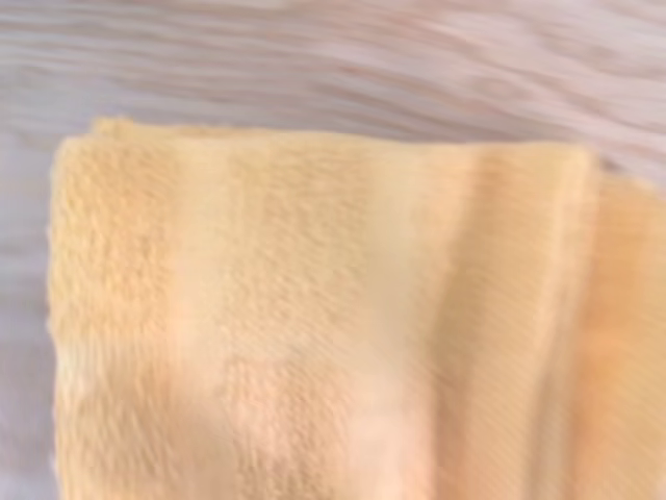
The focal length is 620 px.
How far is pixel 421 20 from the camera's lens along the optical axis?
182 millimetres

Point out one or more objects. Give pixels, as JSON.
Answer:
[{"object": "yellow cloth", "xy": [322, 324]}]

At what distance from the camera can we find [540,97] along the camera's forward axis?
183mm

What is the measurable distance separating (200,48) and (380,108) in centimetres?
5.2

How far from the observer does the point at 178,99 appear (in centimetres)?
17.1

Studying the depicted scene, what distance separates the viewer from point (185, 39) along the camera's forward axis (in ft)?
0.564

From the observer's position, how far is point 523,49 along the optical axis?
0.187 metres

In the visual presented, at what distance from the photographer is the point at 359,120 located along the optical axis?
0.580ft

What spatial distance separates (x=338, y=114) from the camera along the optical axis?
0.176 metres

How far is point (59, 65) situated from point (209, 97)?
0.040 metres

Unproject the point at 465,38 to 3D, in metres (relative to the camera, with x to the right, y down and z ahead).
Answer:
(0.036, -0.063, 0.185)

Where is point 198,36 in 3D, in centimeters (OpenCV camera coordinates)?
(-3.9, -5.9, 17.2)

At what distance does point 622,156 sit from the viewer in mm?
183
